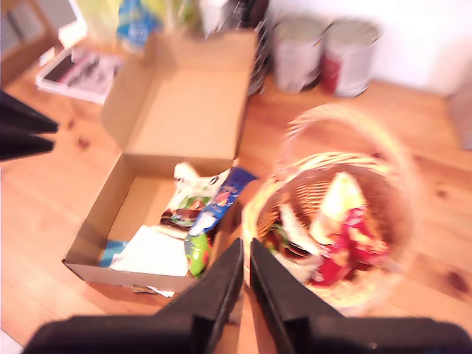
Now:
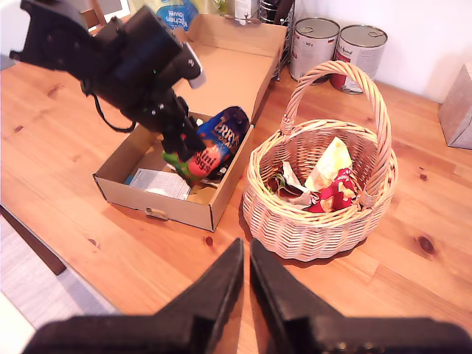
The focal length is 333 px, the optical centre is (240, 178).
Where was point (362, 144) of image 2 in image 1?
[372, 177]
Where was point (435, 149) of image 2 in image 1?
[449, 156]
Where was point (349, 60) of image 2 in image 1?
[339, 65]
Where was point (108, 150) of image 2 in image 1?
[79, 210]
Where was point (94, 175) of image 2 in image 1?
[64, 261]
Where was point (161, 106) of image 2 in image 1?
moved
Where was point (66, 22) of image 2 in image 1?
moved
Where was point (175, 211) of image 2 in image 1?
[165, 286]
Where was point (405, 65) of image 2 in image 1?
[402, 59]
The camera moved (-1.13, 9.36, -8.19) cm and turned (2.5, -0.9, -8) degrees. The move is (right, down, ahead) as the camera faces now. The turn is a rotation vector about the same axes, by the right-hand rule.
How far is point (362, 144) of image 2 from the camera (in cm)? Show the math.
Match in image 1: (372, 177)
Lens distortion: small
Without the rotation = (372, 177) rotated by (-2.5, 0.9, 8) degrees = (376, 210)
Shift in y = 210 − 144 = 66 px
Pixels from centre = 210 − 178 = 32 px
Depth = (focal length × move down − pixels from centre × move ahead) ÷ shift = (333 × 9.36 − 32 × (-8.19)) ÷ 66 = (3116.88 − (-262.08)) ÷ 66 = 3378.96 ÷ 66 = 51.2 cm
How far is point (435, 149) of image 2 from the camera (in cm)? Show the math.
Match in image 1: (449, 156)
Lens distortion: small
Without the rotation = (449, 156) rotated by (-2.5, 0.9, 8) degrees = (456, 200)
Shift in y = 200 − 149 = 51 px
Pixels from centre = 200 − 178 = 22 px
Depth = (focal length × move down − pixels from centre × move ahead) ÷ shift = (333 × 9.36 − 22 × (-8.19)) ÷ 51 = (3116.88 − (-180.18)) ÷ 51 = 3297.06 ÷ 51 = 64.6 cm
